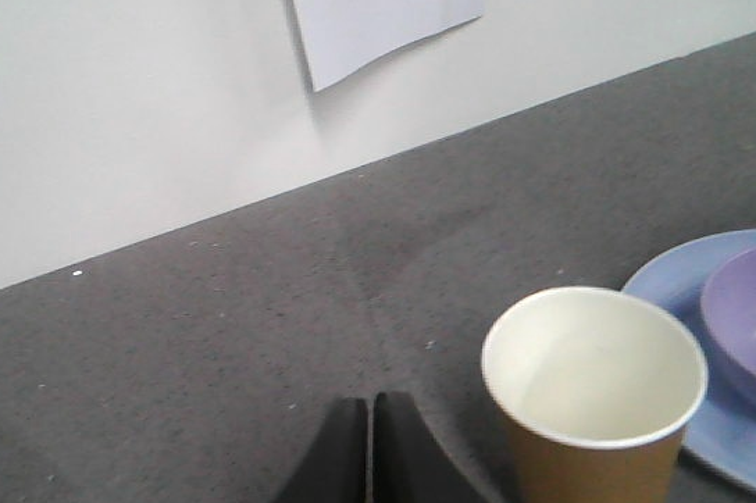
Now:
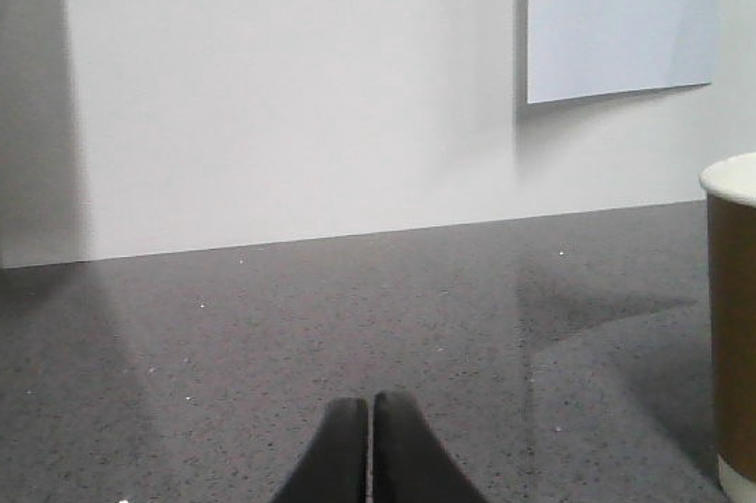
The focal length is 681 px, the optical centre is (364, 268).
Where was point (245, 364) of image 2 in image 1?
[108, 474]
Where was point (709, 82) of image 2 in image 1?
[483, 14]
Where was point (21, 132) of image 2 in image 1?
out of view
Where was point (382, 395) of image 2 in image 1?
on the gripper
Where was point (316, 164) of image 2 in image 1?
[109, 175]
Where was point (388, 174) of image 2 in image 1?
[190, 167]
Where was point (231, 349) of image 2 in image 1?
[88, 452]
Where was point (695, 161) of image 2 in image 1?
[480, 89]
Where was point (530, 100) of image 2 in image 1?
[317, 84]
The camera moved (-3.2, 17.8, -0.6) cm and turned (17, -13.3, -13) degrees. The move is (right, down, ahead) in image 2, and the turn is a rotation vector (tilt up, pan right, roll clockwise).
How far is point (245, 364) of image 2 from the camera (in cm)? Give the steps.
In image 1: (108, 474)
Lens distortion: small
With the camera's turn undone = (108, 474) rotated by (-17, 13.3, 13) degrees = (191, 645)
Shift in y = 645 − 364 = 281 px
Pixels from centre = 645 − 268 = 377 px
Depth = (focal length × move down − pixels from centre × move ahead) / shift = (681 × 17.8 − 377 × (-0.6)) / 281 = (12121.8 − (-226.2)) / 281 = 12348 / 281 = 43.9 cm
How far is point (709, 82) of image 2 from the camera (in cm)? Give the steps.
In image 1: (483, 14)
Lens distortion: small
With the camera's turn undone = (483, 14) rotated by (-17, 13.3, 13) degrees = (677, 267)
Shift in y = 267 − 82 = 185 px
Pixels from centre = 267 − 268 = -1 px
Depth = (focal length × move down − pixels from centre × move ahead) / shift = (681 × 17.8 − (-1) × (-0.6)) / 185 = (12121.8 − 0.6) / 185 = 12121.2 / 185 = 65.5 cm
